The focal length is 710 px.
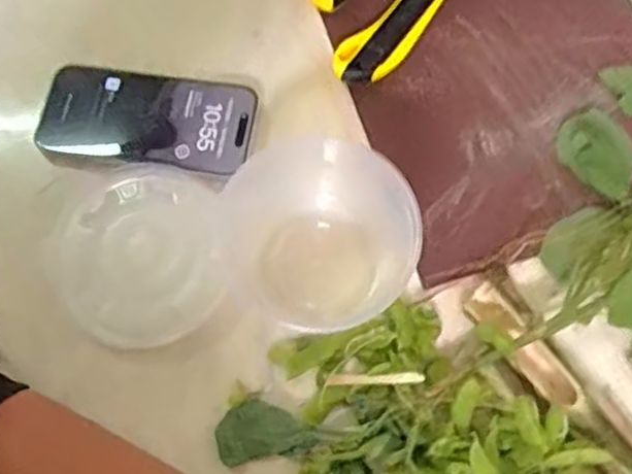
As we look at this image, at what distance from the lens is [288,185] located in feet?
1.382

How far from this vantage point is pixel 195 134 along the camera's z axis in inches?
18.91

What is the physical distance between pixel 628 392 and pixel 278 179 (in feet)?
0.821

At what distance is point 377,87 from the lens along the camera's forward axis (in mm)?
505

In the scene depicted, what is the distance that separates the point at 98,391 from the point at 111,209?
11.8 cm

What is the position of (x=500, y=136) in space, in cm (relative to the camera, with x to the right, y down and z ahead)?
(12.9, -7.0, 49.7)

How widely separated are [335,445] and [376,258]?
0.118 meters

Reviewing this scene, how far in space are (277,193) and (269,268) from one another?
0.168 ft

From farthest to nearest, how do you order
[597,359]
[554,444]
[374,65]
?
[374,65] > [597,359] > [554,444]

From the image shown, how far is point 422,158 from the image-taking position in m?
0.489

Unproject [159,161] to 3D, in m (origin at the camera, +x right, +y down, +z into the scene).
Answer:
(-0.106, -0.051, 0.473)

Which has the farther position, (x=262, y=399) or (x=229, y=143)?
(x=229, y=143)

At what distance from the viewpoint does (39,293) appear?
17.58 inches

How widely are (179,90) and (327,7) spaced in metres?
0.126

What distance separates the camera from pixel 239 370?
0.435 m

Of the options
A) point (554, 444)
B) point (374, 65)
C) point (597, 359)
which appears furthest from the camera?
point (374, 65)

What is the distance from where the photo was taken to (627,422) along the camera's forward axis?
433mm

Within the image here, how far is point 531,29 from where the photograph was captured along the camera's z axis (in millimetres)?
521

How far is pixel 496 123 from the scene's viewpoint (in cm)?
49.9

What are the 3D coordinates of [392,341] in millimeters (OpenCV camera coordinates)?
(47, 64, 434)

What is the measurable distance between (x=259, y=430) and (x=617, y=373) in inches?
8.80

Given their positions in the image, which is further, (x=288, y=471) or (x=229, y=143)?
(x=229, y=143)
